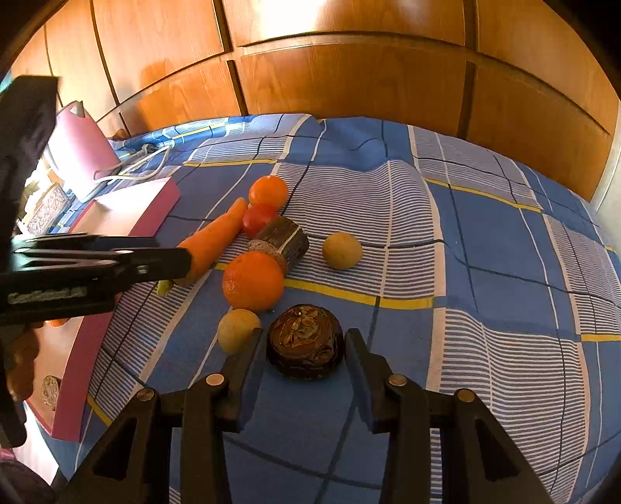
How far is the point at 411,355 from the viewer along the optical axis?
0.118m

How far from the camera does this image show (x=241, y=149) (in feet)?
0.962

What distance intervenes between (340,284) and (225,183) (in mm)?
189

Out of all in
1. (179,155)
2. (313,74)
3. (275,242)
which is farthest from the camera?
(179,155)

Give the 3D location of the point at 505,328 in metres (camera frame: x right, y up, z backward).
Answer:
(0.140, -0.040, -0.119)

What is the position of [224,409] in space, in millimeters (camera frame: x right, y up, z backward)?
(-26, -45, -65)

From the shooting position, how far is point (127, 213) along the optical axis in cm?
25.2

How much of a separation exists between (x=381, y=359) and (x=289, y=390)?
57mm

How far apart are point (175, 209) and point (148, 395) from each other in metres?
0.236

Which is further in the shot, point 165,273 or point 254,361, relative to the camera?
point 165,273

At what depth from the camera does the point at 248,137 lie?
310mm

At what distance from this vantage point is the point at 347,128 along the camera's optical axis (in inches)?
11.28

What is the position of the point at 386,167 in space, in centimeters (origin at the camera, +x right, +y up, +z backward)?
(8.2, 10.4, -21.5)

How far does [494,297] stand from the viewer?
0.134 m

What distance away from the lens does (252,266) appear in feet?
0.454

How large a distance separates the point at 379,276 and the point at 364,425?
97 millimetres

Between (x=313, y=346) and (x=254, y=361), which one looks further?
(x=313, y=346)

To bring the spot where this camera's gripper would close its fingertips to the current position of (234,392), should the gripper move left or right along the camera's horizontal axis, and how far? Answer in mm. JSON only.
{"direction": "left", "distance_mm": 25}

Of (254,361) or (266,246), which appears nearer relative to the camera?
(254,361)

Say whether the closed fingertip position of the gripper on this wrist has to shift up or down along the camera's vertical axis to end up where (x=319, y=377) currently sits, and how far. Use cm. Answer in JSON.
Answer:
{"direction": "down", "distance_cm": 1.9}

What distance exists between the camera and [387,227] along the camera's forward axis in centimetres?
18.3

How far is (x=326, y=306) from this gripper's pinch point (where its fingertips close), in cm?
2.8

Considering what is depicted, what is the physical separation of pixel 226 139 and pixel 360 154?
21.6cm

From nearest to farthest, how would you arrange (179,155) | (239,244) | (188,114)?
1. (239,244)
2. (179,155)
3. (188,114)

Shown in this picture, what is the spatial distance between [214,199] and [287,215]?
0.306 ft

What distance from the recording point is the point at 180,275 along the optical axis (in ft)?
0.425

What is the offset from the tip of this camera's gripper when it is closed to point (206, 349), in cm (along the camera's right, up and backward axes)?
(-6.5, -1.4, -0.9)
